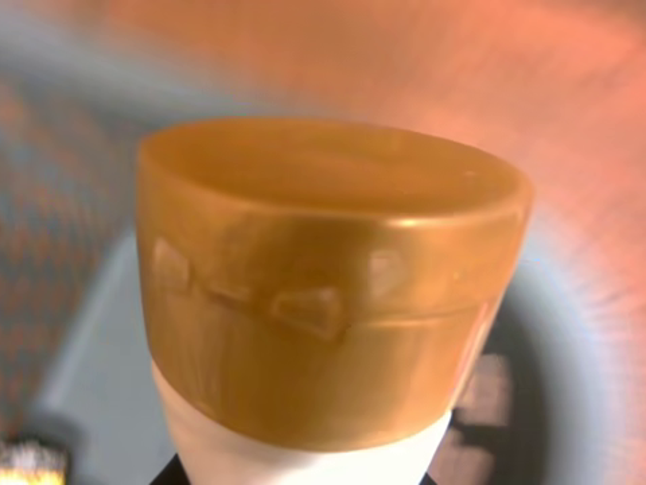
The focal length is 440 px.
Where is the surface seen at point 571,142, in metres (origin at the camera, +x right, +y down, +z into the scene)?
(0.233, -0.095, 0.433)

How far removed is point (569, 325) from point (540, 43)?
269 mm

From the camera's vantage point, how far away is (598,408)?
1.342ft

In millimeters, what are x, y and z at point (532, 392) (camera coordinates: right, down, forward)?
(186, 134, 406)

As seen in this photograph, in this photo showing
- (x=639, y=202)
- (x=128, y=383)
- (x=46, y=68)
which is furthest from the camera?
(x=639, y=202)

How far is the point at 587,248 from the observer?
0.424 m

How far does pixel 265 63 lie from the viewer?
0.420 m

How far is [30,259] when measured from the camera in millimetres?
376

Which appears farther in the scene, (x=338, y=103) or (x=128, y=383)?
(x=338, y=103)

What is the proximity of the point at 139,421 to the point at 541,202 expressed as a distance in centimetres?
40.9

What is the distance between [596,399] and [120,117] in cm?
51.0

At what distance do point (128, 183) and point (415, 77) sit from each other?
11.49 inches

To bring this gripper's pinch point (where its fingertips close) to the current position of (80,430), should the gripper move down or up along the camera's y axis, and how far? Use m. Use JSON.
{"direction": "down", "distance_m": 0.124}

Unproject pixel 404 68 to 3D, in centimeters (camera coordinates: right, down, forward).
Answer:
(7.7, -16.8, 42.9)

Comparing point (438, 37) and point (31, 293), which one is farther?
point (438, 37)

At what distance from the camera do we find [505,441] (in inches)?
15.72

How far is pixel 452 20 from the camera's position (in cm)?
43.7

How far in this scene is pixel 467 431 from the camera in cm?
39.8

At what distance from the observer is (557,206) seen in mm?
426

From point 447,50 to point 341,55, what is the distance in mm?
103

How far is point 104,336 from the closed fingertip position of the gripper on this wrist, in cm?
31.9

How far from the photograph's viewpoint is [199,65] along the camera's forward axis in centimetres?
41.6

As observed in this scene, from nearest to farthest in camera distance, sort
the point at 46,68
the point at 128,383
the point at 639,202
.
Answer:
the point at 128,383, the point at 46,68, the point at 639,202

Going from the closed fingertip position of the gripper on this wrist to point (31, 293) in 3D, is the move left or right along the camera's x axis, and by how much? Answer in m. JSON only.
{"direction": "left", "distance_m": 0.255}

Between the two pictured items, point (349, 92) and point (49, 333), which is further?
point (349, 92)

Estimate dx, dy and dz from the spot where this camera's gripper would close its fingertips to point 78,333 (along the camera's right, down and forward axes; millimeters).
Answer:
(-205, 46, 270)

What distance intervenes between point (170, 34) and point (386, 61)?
0.701 feet
